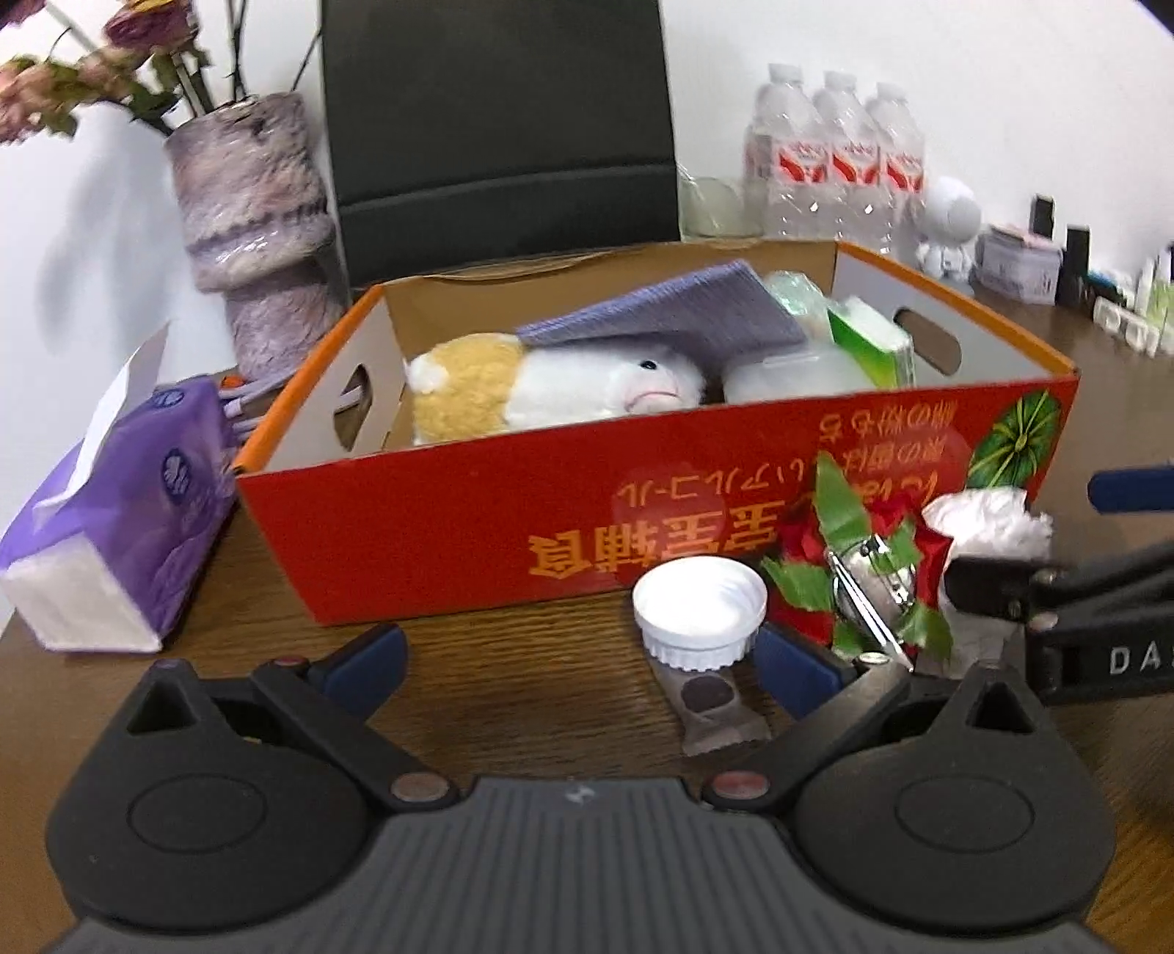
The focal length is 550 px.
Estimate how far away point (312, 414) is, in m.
0.20
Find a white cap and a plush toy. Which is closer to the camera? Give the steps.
White cap: pixel (698, 607), depth ~ 16.0 cm
Plush toy: pixel (478, 385), depth ~ 20.3 cm
Compare the depths: 16.0 < 20.3
Answer: white cap
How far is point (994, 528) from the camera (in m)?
0.15
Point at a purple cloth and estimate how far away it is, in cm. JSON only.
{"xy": [719, 312], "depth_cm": 20.1}
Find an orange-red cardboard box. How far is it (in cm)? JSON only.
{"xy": [376, 528], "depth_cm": 15.9}
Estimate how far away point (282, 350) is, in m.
0.40
